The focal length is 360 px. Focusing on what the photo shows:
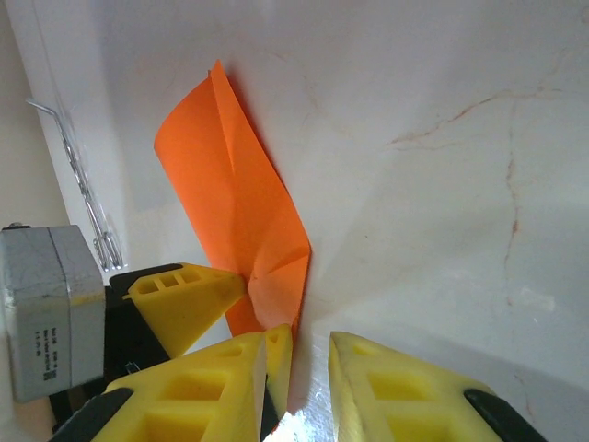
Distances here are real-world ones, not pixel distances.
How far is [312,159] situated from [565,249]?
0.294ft

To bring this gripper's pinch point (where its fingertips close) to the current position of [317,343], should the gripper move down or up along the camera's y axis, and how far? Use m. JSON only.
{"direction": "down", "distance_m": 0.027}

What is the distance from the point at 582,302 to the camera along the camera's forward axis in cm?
9.1

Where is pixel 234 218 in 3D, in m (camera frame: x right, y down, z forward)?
(-0.032, -0.001, 0.200)

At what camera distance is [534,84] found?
0.283 feet

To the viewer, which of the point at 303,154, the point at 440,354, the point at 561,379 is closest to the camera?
the point at 561,379

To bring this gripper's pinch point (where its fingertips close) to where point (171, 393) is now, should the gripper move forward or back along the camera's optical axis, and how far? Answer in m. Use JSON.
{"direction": "back", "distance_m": 0.026}

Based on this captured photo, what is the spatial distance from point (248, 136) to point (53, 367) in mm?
118

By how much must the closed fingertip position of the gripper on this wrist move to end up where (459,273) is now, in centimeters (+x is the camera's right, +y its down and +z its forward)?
(5.1, -1.7, 2.0)

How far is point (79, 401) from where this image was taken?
0.136 m

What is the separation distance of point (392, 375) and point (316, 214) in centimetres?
9.1

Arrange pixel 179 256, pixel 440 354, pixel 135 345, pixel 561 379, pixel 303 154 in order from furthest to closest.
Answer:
pixel 179 256, pixel 135 345, pixel 303 154, pixel 440 354, pixel 561 379

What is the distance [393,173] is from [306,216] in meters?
0.049

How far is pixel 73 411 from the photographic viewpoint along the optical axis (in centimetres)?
13.7

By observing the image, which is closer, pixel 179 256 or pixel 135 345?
pixel 135 345

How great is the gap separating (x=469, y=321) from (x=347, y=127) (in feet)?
0.254

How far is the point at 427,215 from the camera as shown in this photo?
0.383ft

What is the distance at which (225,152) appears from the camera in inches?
7.44

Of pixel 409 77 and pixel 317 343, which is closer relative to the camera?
pixel 409 77

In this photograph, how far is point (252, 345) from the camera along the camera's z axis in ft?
0.267

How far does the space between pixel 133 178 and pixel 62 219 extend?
0.410m

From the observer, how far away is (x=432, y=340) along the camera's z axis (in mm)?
128

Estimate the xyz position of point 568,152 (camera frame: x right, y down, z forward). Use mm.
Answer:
(65, -16, 85)

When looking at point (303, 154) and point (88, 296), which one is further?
point (303, 154)

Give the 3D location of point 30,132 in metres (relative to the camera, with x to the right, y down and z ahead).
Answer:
(-0.421, -0.143, 0.576)

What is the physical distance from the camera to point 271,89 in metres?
0.155

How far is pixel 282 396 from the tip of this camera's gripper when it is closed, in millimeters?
79
